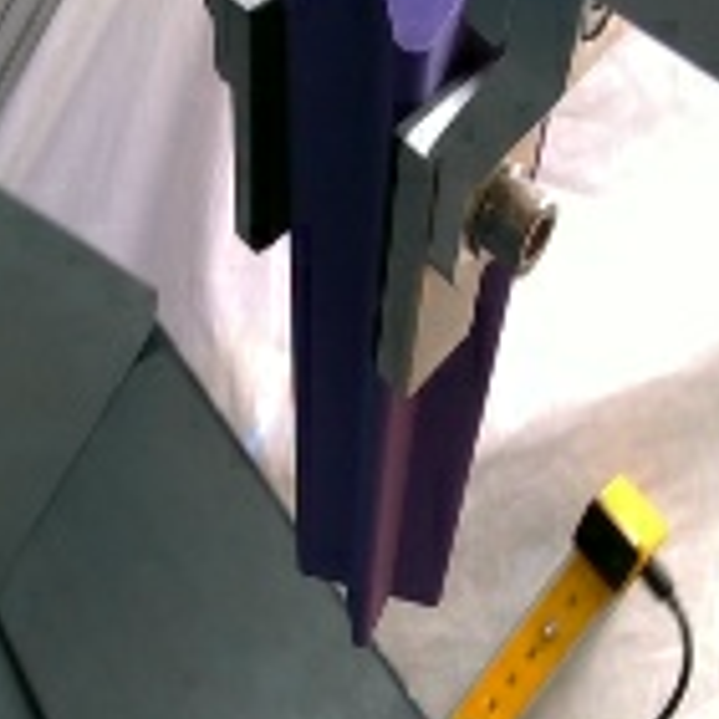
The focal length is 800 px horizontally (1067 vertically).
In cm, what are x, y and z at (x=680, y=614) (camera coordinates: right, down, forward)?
(20.7, 12.4, 52.5)

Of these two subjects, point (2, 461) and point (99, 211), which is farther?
point (99, 211)

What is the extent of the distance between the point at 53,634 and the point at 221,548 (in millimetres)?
122

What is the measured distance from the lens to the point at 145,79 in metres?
0.834

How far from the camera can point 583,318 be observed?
61.8 centimetres

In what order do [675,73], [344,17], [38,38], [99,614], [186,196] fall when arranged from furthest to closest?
[38,38], [186,196], [675,73], [99,614], [344,17]

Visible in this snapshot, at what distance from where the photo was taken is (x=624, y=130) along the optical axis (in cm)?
64.3

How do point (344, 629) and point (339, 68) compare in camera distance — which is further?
point (344, 629)

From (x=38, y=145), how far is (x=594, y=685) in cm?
70.8

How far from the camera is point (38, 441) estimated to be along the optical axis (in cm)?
54.1

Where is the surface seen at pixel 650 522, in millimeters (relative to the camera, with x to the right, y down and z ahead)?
(190, 81, 536)

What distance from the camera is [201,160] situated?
30.64 inches

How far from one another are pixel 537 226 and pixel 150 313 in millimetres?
582

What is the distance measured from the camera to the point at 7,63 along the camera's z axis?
91.5cm

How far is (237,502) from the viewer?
58.0 cm

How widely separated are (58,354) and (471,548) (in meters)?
0.325

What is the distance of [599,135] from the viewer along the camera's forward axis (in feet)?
2.125

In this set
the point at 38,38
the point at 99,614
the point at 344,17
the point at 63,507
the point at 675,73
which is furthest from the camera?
the point at 38,38

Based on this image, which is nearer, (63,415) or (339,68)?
(339,68)

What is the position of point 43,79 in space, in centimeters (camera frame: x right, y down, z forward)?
(-36.2, -24.0, 90.2)

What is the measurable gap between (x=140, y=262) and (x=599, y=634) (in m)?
0.489

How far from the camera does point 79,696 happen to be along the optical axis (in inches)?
18.83

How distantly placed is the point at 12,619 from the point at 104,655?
0.064 meters
